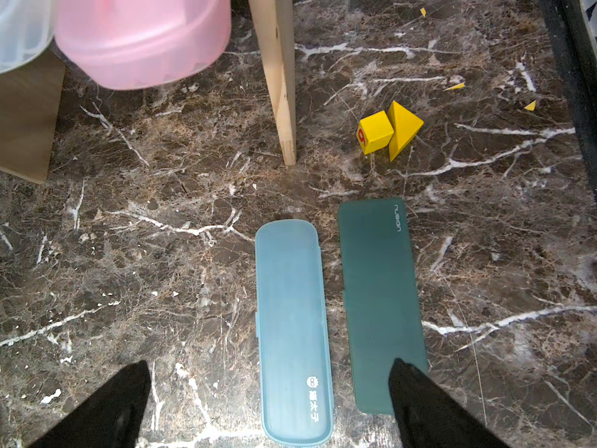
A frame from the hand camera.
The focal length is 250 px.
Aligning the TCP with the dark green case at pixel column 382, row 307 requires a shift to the right.
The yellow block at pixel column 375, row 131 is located twenty-seven centimetres from the end effector's fingertips.
